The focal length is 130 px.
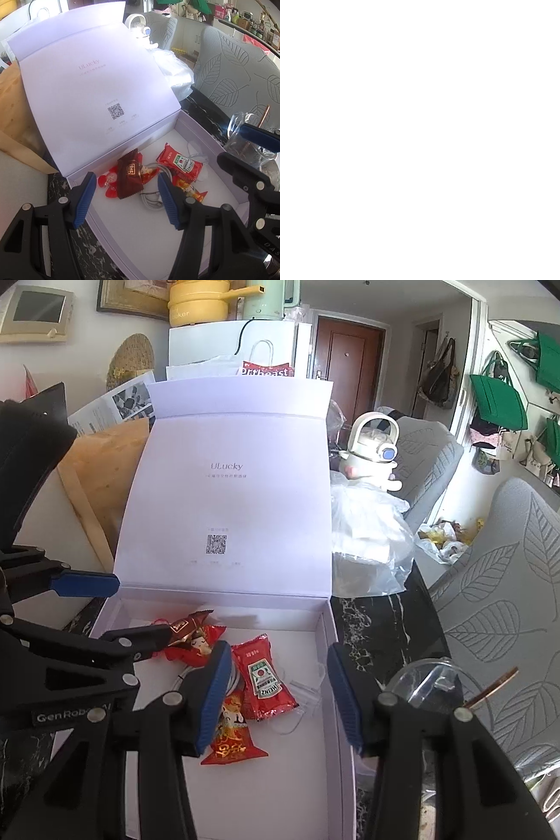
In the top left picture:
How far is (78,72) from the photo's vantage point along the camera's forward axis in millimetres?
166

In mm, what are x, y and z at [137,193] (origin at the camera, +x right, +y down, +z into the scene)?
(-3, 87, 203)

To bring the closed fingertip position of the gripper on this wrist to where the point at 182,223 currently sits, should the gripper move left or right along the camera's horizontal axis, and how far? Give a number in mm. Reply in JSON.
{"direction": "right", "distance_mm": 39}

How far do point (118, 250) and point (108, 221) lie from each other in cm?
5.1

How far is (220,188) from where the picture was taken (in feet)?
0.669

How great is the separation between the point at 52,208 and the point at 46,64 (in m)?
0.211

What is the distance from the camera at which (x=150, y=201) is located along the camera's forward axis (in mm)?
193

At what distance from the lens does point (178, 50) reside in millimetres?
1813

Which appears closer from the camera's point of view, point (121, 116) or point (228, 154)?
point (228, 154)

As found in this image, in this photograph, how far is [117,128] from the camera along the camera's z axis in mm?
186

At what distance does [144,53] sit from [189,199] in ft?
0.778

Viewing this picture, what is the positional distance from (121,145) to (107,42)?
18.5cm

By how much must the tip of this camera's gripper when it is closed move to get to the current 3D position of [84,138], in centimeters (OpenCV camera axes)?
(-6.3, -3.5, 3.9)

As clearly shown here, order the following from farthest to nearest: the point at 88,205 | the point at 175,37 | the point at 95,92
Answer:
the point at 175,37
the point at 95,92
the point at 88,205

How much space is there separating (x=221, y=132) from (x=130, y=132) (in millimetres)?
224

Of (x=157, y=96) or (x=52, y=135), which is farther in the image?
(x=157, y=96)

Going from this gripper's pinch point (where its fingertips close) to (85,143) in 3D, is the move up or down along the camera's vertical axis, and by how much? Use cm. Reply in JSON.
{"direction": "up", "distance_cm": 2.9}

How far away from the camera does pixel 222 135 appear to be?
0.886 ft

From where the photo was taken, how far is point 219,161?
10.2 centimetres

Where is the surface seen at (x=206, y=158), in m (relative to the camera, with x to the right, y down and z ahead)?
(0.121, 0.034, 0.215)

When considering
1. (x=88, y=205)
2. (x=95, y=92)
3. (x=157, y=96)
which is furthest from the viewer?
(x=157, y=96)

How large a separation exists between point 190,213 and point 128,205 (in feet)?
0.477

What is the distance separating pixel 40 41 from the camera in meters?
0.128

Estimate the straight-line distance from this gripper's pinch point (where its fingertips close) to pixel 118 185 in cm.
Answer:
5.6

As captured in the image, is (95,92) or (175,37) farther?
(175,37)

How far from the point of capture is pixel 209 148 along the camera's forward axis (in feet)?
0.699

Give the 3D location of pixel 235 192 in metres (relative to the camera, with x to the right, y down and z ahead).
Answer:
(0.183, 0.099, 0.189)
